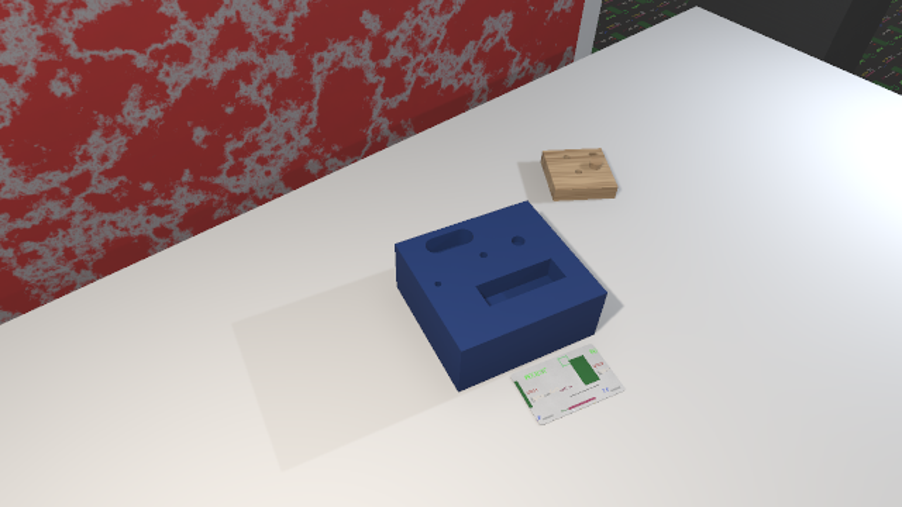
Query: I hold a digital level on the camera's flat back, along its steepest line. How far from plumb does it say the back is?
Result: 46 degrees
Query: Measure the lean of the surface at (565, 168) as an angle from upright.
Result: 90 degrees
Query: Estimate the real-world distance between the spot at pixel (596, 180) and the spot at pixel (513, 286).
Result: 8 in
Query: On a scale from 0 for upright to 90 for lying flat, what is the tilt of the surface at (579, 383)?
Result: 90 degrees
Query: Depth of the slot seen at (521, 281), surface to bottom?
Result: 1 in
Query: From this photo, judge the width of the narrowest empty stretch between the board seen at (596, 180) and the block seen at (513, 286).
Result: 3 in
